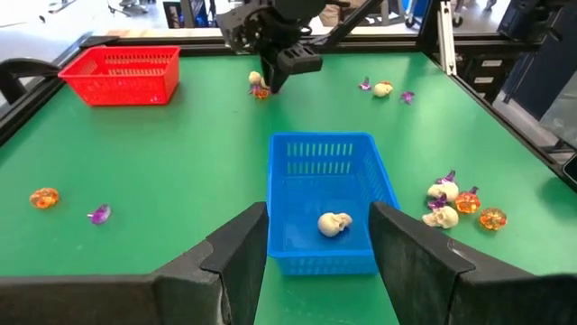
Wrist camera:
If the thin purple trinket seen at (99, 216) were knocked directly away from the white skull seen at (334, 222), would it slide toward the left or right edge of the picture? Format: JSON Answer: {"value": "left"}
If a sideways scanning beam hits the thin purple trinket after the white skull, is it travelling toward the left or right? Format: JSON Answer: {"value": "left"}
